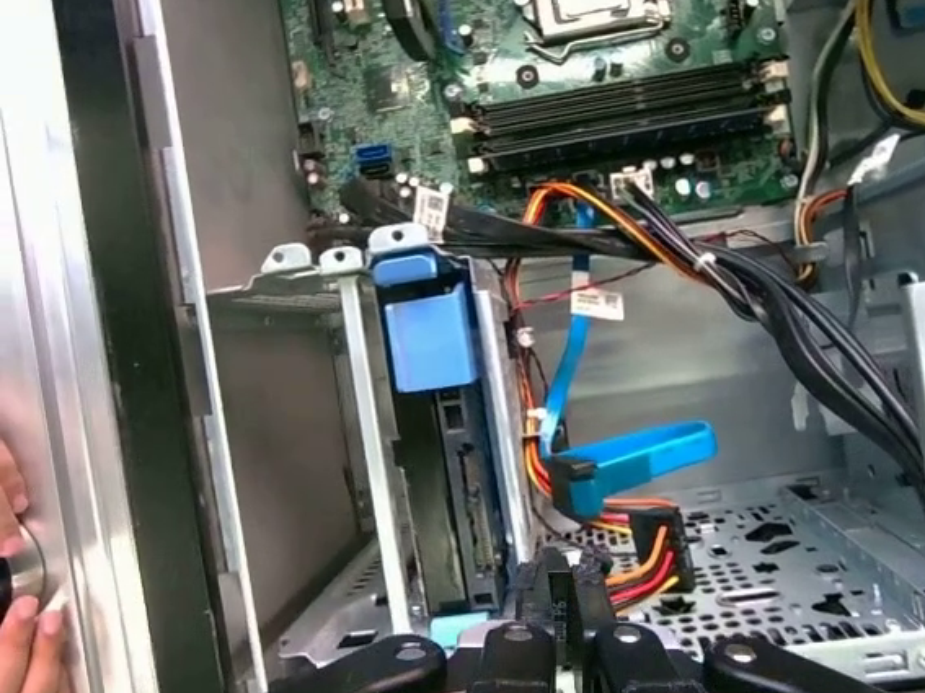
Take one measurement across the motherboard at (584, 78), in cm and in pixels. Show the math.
Physical span ≈ 24.2 cm
Endpoints: (292, 78), (787, 78)
Span in pixels = 787 - 292 = 495 px
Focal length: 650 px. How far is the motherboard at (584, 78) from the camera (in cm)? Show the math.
Distance from the camera = focal length × physical span / span in pixels = 650 × 24.2 / 495 = 31.8 cm
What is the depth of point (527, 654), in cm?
10.1
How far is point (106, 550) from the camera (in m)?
0.36
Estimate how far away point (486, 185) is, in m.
0.32
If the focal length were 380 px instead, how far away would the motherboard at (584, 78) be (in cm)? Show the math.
Distance from the camera = focal length × physical span / span in pixels = 380 × 24.2 / 495 = 18.6 cm
